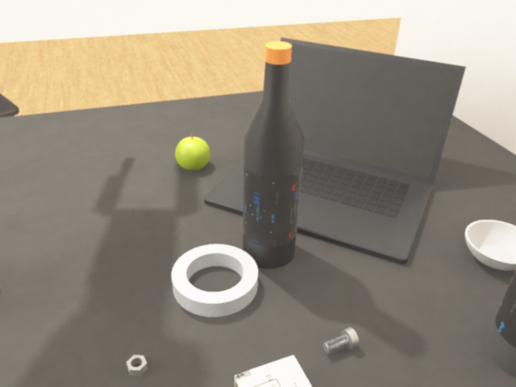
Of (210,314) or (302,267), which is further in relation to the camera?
(302,267)

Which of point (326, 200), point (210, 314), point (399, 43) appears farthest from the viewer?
point (399, 43)

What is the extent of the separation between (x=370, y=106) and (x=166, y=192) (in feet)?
1.296

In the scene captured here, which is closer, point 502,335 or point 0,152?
point 502,335

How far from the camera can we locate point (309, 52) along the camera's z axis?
0.910 metres

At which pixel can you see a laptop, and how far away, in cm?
[363, 145], 89.3 cm

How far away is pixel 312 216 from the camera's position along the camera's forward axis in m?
0.768

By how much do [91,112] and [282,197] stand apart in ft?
2.176

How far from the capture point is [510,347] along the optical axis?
53.1 cm

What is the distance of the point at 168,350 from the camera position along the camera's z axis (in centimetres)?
56.1

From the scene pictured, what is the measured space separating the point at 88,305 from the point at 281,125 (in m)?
0.332

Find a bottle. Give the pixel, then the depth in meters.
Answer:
(272,167), 0.591 meters

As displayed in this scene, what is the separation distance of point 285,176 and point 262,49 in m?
4.105

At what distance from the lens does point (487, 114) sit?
1039 millimetres

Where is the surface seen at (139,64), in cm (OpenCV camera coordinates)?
(-98.9, -108.4, 407.3)

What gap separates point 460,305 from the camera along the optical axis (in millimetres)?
631

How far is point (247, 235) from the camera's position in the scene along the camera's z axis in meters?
0.669

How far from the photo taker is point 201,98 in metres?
1.186

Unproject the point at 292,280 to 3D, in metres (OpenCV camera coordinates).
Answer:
(0.047, 0.118, 0.663)
